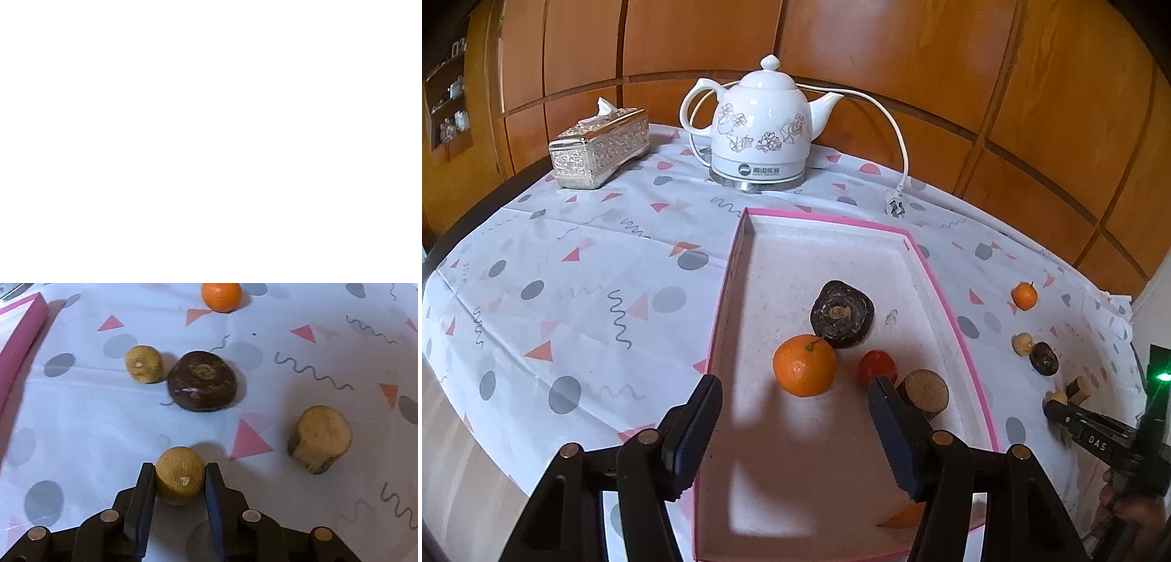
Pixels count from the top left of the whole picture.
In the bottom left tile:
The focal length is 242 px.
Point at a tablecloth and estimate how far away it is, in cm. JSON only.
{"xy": [342, 485], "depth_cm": 11.4}
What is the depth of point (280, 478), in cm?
12.3
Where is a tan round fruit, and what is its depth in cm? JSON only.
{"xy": [179, 475], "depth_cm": 11.0}
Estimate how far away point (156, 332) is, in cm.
20.6
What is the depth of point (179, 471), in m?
0.111
